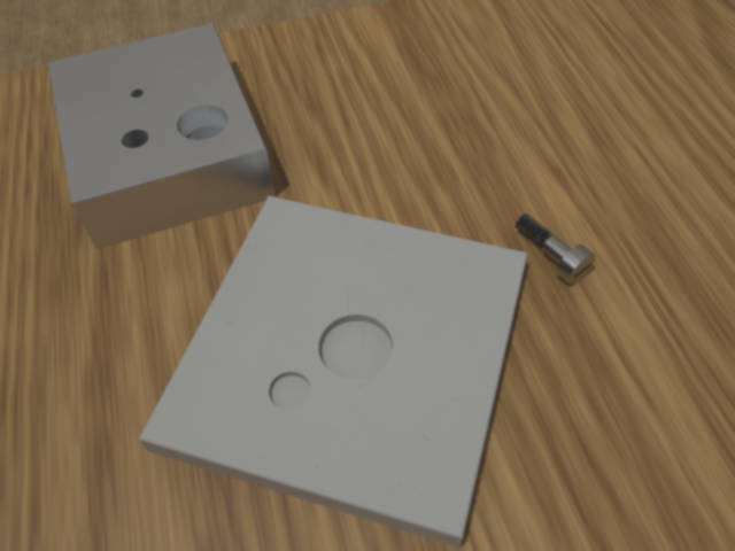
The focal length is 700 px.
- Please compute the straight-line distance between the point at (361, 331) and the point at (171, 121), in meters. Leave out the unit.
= 0.126
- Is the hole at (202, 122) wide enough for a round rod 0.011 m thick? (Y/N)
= Y
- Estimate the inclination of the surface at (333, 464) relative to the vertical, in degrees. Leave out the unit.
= 90
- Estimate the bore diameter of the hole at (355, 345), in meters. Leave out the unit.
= 0.027
